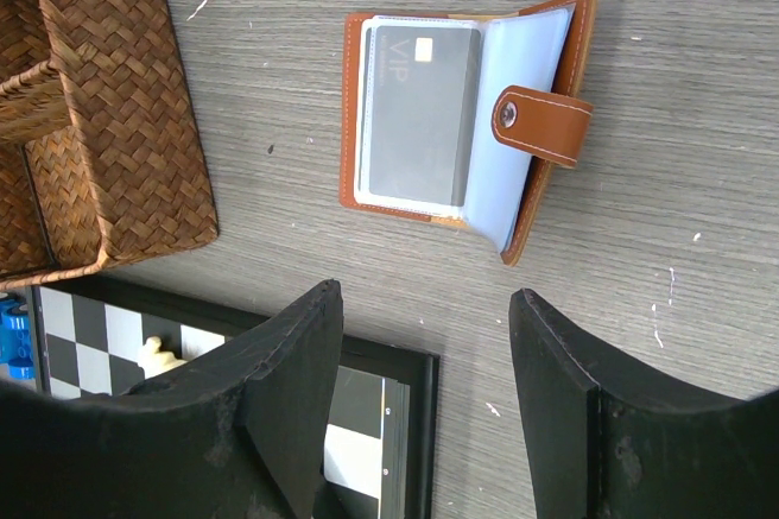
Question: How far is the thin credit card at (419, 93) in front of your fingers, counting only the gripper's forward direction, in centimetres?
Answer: 13.7 cm

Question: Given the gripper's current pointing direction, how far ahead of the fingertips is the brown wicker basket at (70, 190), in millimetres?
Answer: 196 mm

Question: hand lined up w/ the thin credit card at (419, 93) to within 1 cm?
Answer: no

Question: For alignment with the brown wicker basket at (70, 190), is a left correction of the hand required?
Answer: yes

